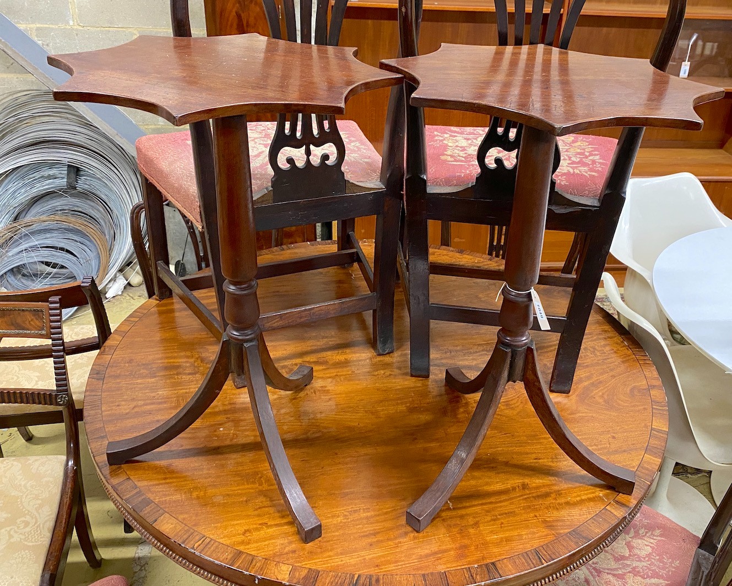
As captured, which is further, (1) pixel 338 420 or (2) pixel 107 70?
(1) pixel 338 420

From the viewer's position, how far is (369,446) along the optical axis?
1087 millimetres

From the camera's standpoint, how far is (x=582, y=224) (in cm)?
115

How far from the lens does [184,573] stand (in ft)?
5.11

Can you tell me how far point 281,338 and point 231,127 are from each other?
646mm

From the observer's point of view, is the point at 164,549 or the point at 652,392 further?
the point at 652,392

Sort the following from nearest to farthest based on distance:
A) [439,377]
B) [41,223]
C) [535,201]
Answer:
[535,201] < [439,377] < [41,223]

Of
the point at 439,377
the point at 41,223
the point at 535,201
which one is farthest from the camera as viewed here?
the point at 41,223

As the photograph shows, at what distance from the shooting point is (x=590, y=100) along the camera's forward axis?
83 cm

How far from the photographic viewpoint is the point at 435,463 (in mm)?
1057

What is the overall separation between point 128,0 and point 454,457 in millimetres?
2384

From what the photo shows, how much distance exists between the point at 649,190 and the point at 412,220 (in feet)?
3.76

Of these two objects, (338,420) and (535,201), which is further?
(338,420)

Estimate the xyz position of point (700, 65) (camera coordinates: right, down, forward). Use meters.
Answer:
(1.49, -1.01, 2.78)

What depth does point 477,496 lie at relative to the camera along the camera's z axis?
995 mm

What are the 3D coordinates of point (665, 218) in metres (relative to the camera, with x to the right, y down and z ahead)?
(0.97, -0.24, 2.01)

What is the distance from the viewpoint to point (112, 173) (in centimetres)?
266

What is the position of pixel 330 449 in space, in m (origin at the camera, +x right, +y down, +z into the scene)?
(-0.06, 0.27, 1.08)

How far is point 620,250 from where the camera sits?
1.86 m

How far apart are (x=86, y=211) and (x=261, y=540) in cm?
222

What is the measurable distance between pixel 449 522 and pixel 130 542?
1.07 metres

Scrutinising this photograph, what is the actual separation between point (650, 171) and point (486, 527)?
2244 millimetres

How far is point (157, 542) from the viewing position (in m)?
0.92
